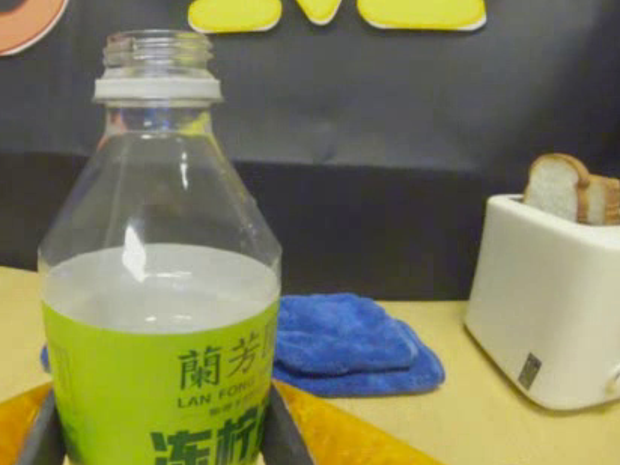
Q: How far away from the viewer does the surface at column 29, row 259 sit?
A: 24.3in.
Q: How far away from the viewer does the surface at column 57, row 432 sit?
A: 4.4in.
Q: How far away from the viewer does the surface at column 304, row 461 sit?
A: 4.1in.
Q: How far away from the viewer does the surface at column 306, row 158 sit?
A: 21.4in.
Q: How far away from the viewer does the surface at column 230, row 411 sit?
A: 4.5in.
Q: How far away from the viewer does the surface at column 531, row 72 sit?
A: 19.5in.
